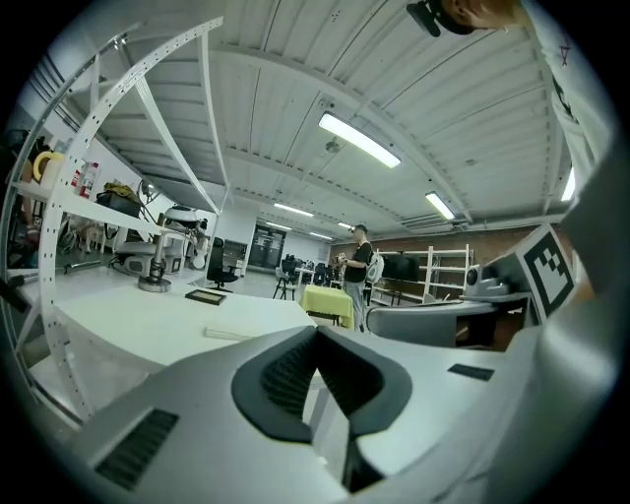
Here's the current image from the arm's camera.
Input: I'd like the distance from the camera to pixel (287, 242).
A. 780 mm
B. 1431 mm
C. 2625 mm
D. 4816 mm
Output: D. 4816 mm
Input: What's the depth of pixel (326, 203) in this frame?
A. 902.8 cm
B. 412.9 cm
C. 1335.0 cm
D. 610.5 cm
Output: B. 412.9 cm
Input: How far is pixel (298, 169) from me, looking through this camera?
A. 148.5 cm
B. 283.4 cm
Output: B. 283.4 cm
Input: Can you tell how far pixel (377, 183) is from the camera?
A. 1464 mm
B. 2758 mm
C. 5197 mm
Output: B. 2758 mm
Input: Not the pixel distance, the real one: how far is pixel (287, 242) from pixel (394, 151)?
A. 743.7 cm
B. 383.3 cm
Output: B. 383.3 cm
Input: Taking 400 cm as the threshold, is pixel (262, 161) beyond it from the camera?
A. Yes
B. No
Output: B. No
